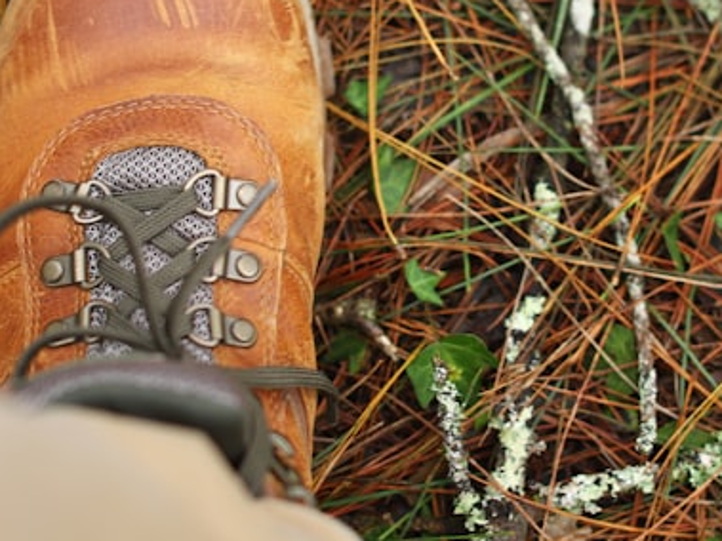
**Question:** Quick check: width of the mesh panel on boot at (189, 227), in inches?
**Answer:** ~1.6in

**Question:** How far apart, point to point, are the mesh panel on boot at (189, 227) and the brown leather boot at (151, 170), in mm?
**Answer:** ~22mm

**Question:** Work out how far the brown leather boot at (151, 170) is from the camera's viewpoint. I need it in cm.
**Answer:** ~54.9cm

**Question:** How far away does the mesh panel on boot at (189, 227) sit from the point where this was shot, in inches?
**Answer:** ~21.5in

